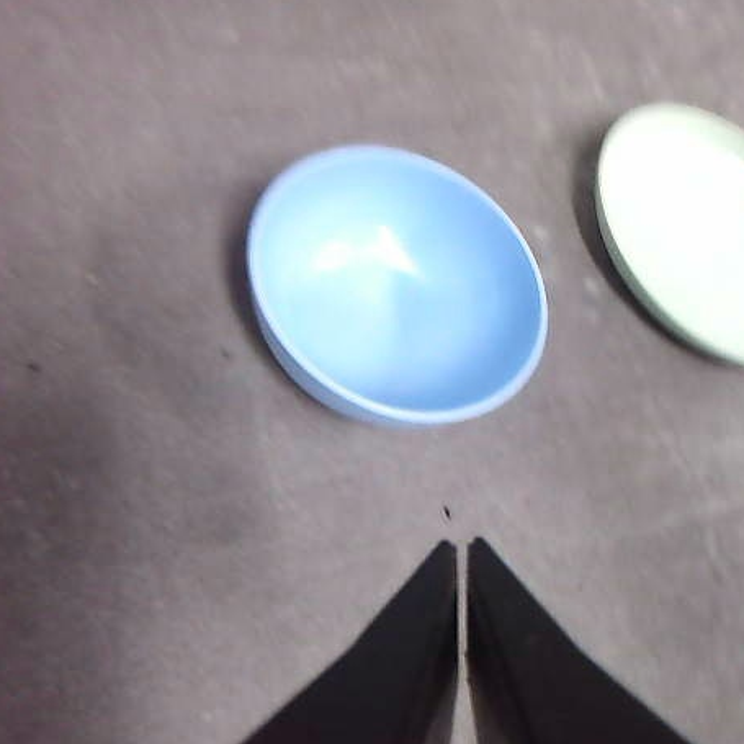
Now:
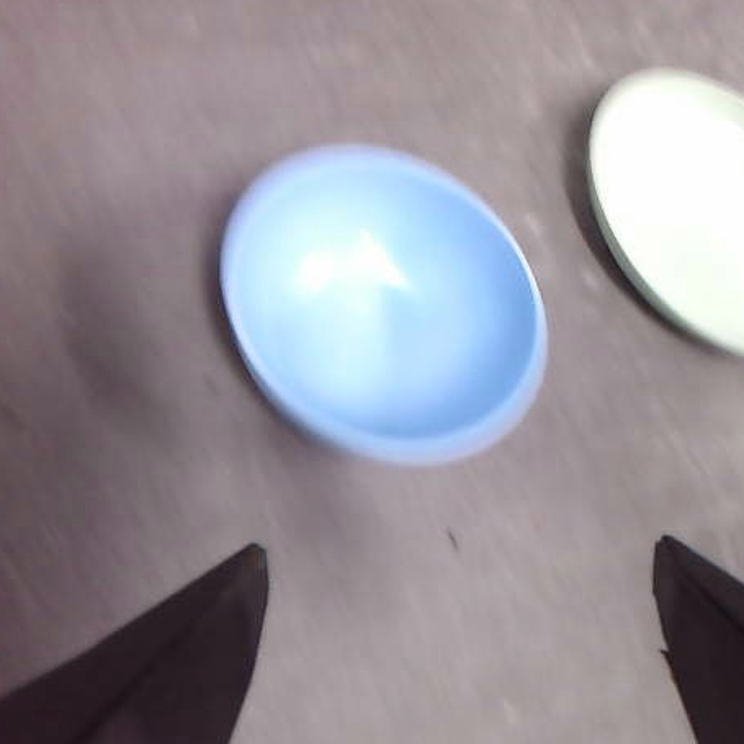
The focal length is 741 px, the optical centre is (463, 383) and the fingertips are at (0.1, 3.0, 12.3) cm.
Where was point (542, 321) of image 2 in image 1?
[545, 315]
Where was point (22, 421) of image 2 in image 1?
[44, 373]
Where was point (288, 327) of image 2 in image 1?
[305, 303]
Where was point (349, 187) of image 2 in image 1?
[369, 180]
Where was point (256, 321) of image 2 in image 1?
[275, 293]
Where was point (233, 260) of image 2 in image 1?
[256, 238]
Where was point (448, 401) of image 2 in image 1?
[452, 381]
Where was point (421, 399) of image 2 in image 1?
[426, 378]
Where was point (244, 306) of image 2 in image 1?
[265, 279]
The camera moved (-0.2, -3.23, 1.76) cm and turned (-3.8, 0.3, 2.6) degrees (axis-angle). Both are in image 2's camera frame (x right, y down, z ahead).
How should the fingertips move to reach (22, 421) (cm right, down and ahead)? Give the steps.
Same point in image 1: (44, 373)
Lens distortion: small
Corrected for the turn = (44, 373) rotated by (3.8, -0.3, -2.6) degrees = (37, 343)
Disparity in y = 343 - 421 = -78 px
Pixels from centre = 343 - 383 = -40 px
Depth = (focal length * move down - pixels from centre * move ahead) / disparity = (741 * (-3.23) - (-40) * 1.76) / (-78) = (-2393.43 - (-70.4)) / (-78) = -2323.03 / (-78) = 29.8 cm
Right of the camera = (x - centre x) * depth / focal length = (22 - 463) * 29.8 / 741 = -17.7 cm
Down from the camera = (y - centre y) * depth / focal length = (421 - 383) * 29.8 / 741 = 1.5 cm
From the fingertips = (right, down, depth) - fingertips = (-17.7, 1.5, 29.8) - (0.1, 3.0, 12.3) = (-17.8, -1.5, 17.5) cm
Between the fingers? no
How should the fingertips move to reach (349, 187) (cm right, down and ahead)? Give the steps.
Same point in image 1: (369, 180)
Lens distortion: small
Corrected for the turn = (369, 180) rotated by (3.8, -0.3, -2.6) degrees = (353, 131)
Disparity in y = 131 - 187 = -56 px
Pixels from centre = 131 - 383 = -252 px
Depth = (focal length * move down - pixels from centre * move ahead) / disparity = (741 * (-3.23) - (-252) * 1.76) / (-56) = (-2393.43 - (-443.52)) / (-56) = -1949.91 / (-56) = 34.8 cm
Right of the camera = (x - centre x) * depth / focal length = (349 - 463) * 34.8 / 741 = -5.4 cm
Down from the camera = (y - centre y) * depth / focal length = (187 - 383) * 34.8 / 741 = -9.2 cm
From the fingertips = (right, down, depth) - fingertips = (-5.4, -9.2, 34.8) - (0.1, 3.0, 12.3) = (-5.5, -12.2, 22.5) cm
Between the fingers? no
